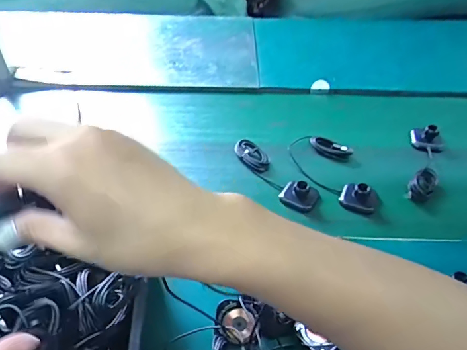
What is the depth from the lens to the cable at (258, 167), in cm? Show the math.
Opposite edges: (234, 145), (282, 187)
Real size across the view ≈ 11.6 cm
Apparent size = √((282 − 234)² + (187 − 145)²) = 64 px
Focal length ≈ 390 px
Distance from the camera = focal length × real size / apparent size = 390 × 11.6 / 64 = 70.7 cm
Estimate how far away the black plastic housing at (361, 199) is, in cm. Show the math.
Opposite edges: (338, 199), (379, 199)
Real size across the view ≈ 7.0 cm
Apparent size = 379 − 338 = 41 px
Distance from the camera = focal length × real size / apparent size = 390 × 7.0 / 41 = 66.6 cm
